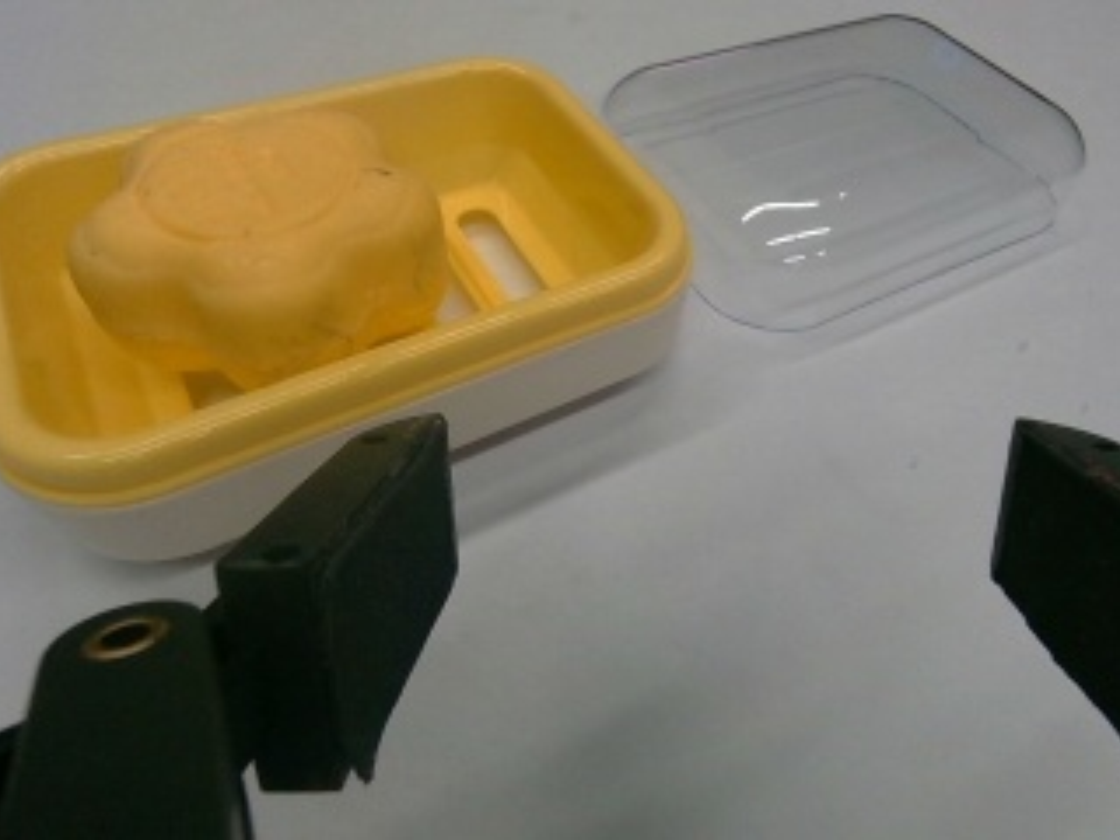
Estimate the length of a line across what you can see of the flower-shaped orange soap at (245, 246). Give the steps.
Physical size ~ 6.2 cm
Edge pixels: (89, 303), (425, 182)
Size in the image = sqrt((425 - 89)**2 + (303 - 182)**2) = 357 px
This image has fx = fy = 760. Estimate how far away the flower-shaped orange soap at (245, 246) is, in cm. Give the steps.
Distance = focal length * physical size / size in the image = 760 * 6.2 / 357 = 13.2 cm
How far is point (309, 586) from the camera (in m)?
0.06
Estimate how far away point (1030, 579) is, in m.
0.09
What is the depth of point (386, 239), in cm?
14.0
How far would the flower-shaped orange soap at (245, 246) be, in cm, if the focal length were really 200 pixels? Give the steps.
Distance = focal length * physical size / size in the image = 200 * 6.2 / 357 = 3.5 cm
